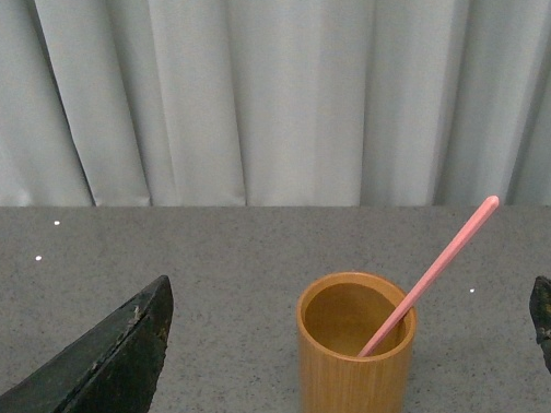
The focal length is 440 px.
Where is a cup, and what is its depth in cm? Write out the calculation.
Location: (352, 394)
Opposite edges: (300, 359), (409, 359)
Size in pixels = 409 − 300 = 109 px
Actual size ≈ 7.4 cm
Distance = focal length × actual size / size in pixels = 440 × 7.4 / 109 = 29.9 cm
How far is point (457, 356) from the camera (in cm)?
41.9
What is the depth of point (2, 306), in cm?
47.5
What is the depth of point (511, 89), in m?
0.578
